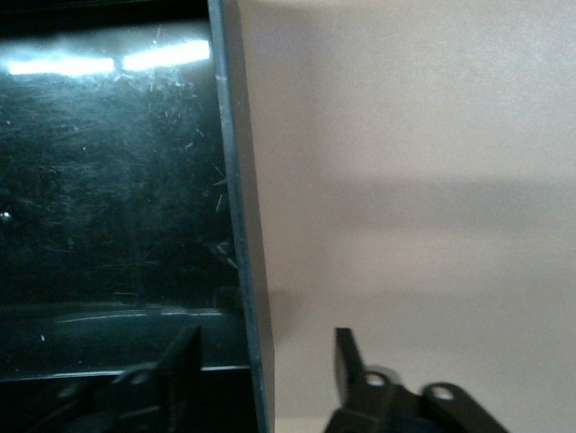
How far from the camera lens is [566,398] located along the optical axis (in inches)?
9.20

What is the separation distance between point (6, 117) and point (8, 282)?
101 mm

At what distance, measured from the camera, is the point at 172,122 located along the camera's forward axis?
0.655ft

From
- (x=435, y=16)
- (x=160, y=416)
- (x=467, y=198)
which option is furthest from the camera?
(x=467, y=198)

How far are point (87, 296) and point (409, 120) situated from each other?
220 mm

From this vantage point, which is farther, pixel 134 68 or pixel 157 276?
pixel 157 276

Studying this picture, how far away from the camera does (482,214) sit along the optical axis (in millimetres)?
206

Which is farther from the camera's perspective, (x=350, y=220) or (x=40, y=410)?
(x=350, y=220)

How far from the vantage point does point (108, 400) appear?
0.360 feet

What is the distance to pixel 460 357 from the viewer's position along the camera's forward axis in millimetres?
229

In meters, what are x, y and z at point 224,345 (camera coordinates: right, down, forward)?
(-0.041, 0.083, 0.232)

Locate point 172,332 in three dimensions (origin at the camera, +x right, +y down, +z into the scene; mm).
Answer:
(-73, 74, 231)

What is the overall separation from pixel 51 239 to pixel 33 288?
0.037 metres

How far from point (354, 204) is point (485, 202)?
0.247 feet

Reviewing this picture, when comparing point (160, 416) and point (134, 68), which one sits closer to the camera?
point (160, 416)

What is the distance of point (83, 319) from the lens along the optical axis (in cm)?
23.1

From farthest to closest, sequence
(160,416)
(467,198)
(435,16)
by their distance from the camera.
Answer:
(467,198)
(435,16)
(160,416)

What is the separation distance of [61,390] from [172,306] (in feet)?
0.396

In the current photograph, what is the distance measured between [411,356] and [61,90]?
260 millimetres

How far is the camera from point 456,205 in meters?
0.206

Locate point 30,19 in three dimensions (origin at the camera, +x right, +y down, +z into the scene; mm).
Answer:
(-135, -103, 189)

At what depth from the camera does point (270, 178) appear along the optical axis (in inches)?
8.10

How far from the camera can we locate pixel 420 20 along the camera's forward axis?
0.183 meters
